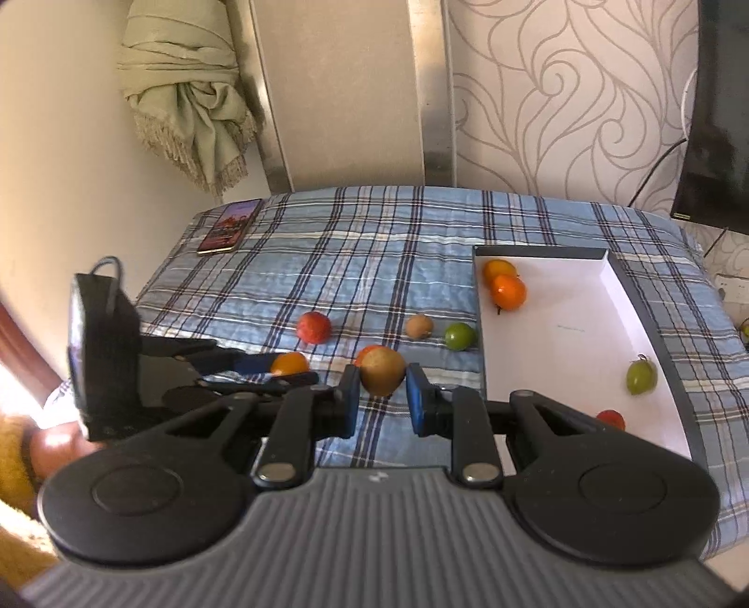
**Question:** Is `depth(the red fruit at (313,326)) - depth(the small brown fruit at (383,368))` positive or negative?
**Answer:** positive

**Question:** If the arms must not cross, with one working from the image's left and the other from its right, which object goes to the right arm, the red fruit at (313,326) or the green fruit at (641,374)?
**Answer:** the green fruit

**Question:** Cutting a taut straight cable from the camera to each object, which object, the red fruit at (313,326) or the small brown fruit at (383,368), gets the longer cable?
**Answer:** the red fruit

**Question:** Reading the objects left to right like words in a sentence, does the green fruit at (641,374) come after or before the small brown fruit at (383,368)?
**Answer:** after

